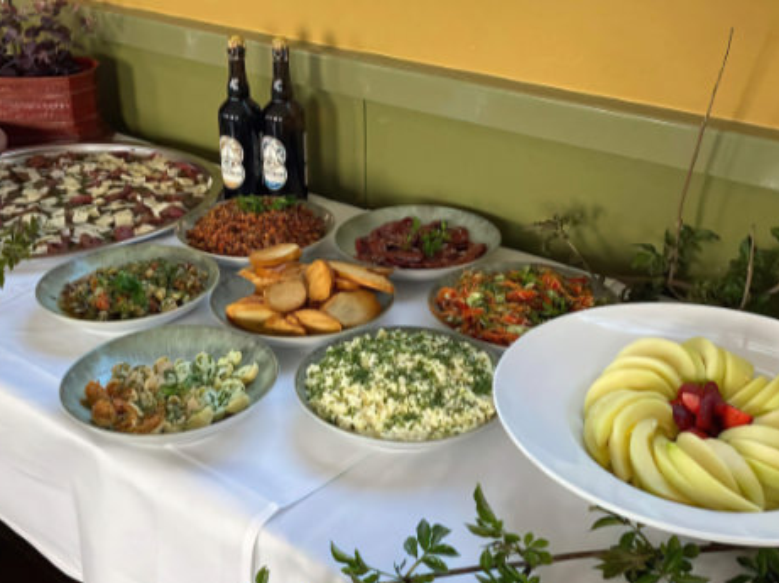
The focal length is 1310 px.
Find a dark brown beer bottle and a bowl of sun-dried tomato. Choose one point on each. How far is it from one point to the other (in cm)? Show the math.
Dark brown beer bottle: at (239, 129), depth ~ 222.2 cm
Bowl of sun-dried tomato: at (254, 227), depth ~ 211.1 cm
Difference across the image ~ 18.1 cm
Depth difference = 222.2 - 211.1 = 11.1 cm
Distance = sqrt(difference across the image**2 + depth difference**2) = sqrt(18.1**2 + 11.1**2) = 21.2 cm
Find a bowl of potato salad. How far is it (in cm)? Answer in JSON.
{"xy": [401, 386], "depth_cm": 164.7}
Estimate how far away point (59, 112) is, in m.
2.581
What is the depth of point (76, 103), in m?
2.591
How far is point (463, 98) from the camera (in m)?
2.087
